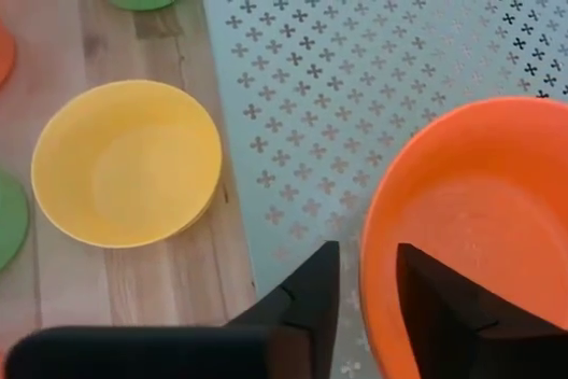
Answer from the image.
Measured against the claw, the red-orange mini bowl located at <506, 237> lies right.
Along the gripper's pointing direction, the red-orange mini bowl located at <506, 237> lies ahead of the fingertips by 3.2 cm.
